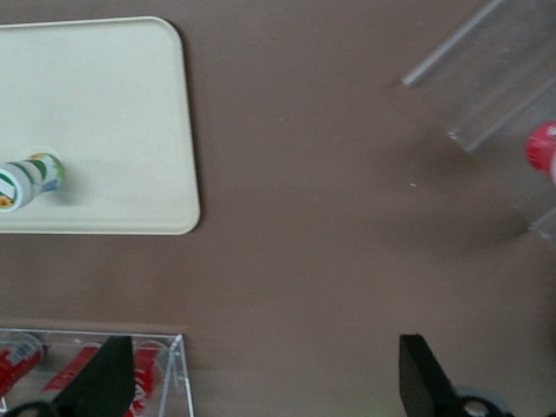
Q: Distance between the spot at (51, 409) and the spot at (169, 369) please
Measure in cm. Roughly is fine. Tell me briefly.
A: About 56 cm, straight-line.
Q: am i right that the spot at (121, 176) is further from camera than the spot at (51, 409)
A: yes
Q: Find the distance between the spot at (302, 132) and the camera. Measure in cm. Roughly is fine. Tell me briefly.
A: About 53 cm from the camera.
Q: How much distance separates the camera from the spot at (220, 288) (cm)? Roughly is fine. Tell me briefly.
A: That's 62 cm.
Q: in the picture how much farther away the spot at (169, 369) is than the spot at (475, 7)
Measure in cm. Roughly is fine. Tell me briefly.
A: That's about 17 cm.
